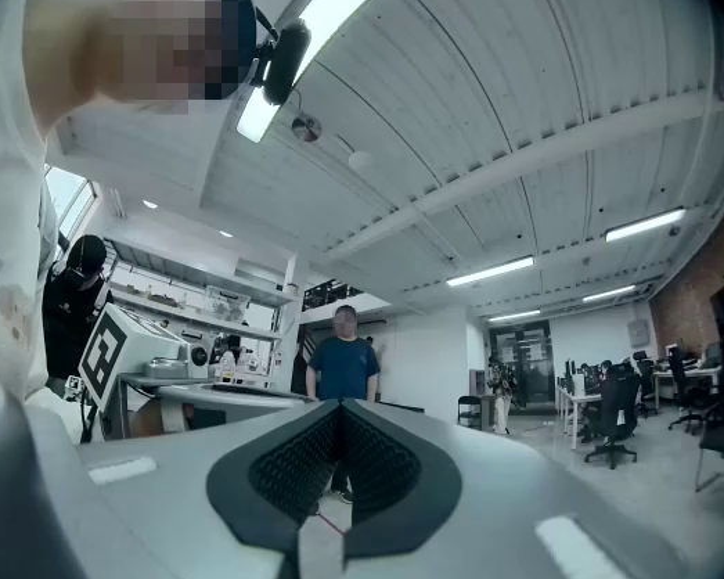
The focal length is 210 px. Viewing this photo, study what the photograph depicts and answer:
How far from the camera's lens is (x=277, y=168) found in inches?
72.02

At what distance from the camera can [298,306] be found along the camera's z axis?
2605 mm

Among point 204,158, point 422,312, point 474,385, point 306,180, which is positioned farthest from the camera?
point 422,312

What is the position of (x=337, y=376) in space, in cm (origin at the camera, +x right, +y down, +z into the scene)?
(-20.2, 72.0, 164.9)

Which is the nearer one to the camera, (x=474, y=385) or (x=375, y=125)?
(x=375, y=125)

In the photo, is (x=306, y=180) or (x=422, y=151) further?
(x=306, y=180)

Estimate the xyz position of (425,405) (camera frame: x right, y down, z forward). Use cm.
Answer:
(157.2, 276.5, 457.2)

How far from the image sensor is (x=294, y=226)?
2.718 meters

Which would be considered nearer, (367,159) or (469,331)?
(367,159)

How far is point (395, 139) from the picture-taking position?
154.6 cm

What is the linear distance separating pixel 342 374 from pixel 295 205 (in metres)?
1.944

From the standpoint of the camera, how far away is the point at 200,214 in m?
2.105

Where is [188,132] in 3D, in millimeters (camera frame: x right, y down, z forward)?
(-1519, -1456, 1288)

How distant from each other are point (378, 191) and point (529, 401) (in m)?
6.948

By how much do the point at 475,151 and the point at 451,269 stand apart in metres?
2.241

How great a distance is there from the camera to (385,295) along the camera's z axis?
4337 millimetres

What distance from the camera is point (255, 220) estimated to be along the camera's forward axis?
8.423 ft

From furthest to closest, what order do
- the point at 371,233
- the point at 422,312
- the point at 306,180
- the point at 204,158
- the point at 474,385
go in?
the point at 422,312 > the point at 474,385 > the point at 371,233 > the point at 306,180 > the point at 204,158

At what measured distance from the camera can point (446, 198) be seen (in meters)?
1.888

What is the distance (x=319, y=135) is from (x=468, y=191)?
4.530 feet

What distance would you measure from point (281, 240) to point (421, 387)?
14.861 feet

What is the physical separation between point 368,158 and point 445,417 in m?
5.097

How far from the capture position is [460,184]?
179.5cm
